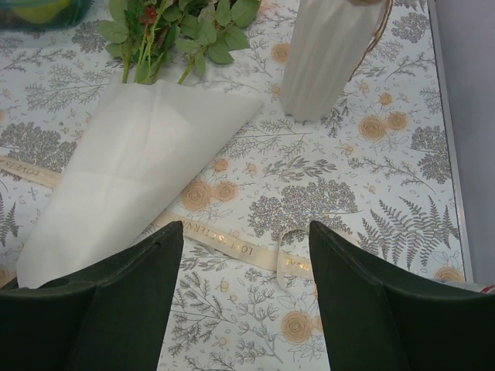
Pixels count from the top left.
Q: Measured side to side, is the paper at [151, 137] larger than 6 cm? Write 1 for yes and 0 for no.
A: 1
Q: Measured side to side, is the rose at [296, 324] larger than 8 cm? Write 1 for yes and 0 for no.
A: 0
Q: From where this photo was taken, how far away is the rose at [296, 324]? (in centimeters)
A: Approx. 39.1 cm
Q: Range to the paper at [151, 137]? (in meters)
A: Approx. 0.378 m
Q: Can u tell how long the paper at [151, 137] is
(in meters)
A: Approx. 0.319 m
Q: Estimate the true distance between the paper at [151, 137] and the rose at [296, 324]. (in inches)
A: Approx. 11.9 in
